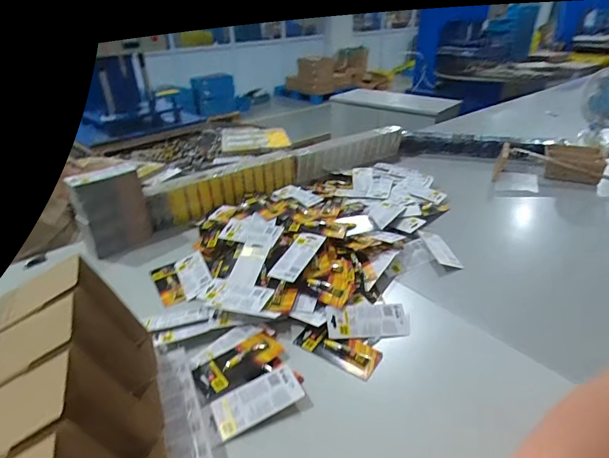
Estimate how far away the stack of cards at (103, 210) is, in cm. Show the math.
Opposite edges: (99, 169), (121, 253)
True size ≈ 23.1 cm
Size in pixels = √((121 - 99)² + (253 - 169)²) = 87 px
Focal length ≈ 380 px
Depth = focal length × true size / size in pixels = 380 × 23.1 / 87 = 100.9 cm
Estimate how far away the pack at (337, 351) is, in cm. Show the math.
Opposite edges: (302, 329), (376, 367)
True size ≈ 15.6 cm
Size in pixels = √((376 - 302)² + (367 - 329)²) = 83 px
Depth = focal length × true size / size in pixels = 380 × 15.6 / 83 = 71.4 cm
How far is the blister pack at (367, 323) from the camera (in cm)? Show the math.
Opposite edges: (326, 321), (409, 320)
True size ≈ 16.5 cm
Size in pixels = √((409 - 326)² + (321 - 320)²) = 83 px
Depth = focal length × true size / size in pixels = 380 × 16.5 / 83 = 75.5 cm
